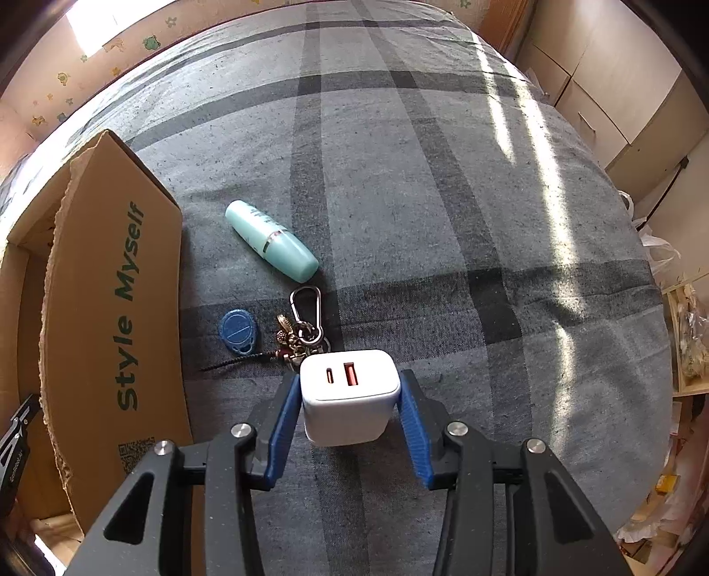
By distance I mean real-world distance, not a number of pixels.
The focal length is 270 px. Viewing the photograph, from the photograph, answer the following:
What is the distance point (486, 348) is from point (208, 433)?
19.4 cm

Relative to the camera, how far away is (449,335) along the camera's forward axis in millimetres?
164

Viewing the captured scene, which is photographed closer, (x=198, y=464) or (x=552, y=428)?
(x=198, y=464)

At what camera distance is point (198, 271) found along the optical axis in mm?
188

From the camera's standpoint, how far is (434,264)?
178 millimetres

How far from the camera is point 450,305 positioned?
0.558 feet

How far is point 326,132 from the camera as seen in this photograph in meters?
0.220

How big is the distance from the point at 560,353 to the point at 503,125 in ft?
0.802

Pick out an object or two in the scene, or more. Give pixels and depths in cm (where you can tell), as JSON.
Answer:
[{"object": "cardboard box", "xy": [111, 310]}, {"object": "plaid-covered bed", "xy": [443, 221], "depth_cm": 18.6}]

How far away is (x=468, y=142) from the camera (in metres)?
0.209

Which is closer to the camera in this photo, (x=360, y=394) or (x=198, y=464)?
(x=198, y=464)

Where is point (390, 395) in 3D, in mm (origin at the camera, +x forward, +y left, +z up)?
(104, -16, -35)

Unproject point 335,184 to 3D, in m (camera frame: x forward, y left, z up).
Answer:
(0.201, 0.011, 0.097)

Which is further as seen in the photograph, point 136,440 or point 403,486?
point 403,486

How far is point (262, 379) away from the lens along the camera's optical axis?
167mm

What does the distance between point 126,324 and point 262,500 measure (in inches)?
5.49

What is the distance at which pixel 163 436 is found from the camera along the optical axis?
0.123 metres

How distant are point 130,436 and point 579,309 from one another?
308 mm
